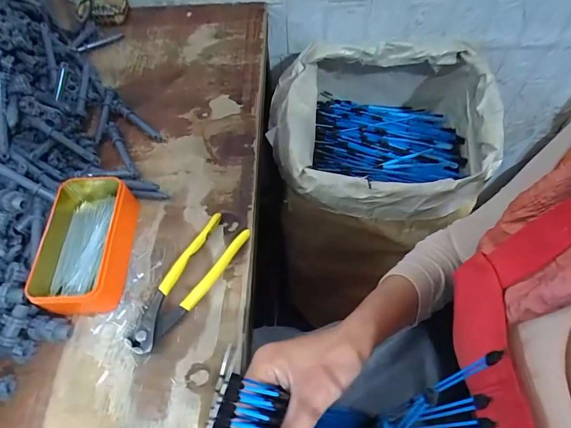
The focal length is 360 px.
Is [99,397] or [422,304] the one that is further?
[422,304]

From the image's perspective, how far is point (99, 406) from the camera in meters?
0.338

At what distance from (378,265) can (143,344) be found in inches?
18.34

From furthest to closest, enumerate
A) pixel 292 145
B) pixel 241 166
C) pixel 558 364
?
pixel 292 145, pixel 241 166, pixel 558 364

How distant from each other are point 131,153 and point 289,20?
0.369 m

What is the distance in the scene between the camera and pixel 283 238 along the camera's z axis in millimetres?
684

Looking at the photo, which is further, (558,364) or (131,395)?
(131,395)

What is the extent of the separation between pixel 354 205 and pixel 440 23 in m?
0.442

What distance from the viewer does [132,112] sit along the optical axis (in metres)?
0.505

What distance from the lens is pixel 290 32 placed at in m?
0.674

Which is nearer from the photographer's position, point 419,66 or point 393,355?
point 393,355

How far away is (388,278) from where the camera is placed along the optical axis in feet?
1.269

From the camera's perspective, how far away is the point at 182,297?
1.270 ft

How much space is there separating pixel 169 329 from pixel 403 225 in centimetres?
38.3

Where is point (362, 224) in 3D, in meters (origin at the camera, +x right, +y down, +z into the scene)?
(0.120, 0.017, 0.564)

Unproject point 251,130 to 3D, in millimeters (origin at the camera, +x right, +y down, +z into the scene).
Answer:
(-47, -116, 503)

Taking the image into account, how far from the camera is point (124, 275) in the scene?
15.69 inches

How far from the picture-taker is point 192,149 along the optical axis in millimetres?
485

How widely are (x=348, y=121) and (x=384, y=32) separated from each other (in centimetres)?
18.1

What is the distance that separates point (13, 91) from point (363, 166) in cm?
53.0

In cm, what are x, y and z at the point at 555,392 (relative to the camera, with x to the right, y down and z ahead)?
(17.9, 11.9, 24.0)

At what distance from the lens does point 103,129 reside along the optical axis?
0.481 metres

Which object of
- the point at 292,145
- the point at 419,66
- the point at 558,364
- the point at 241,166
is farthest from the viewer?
the point at 419,66
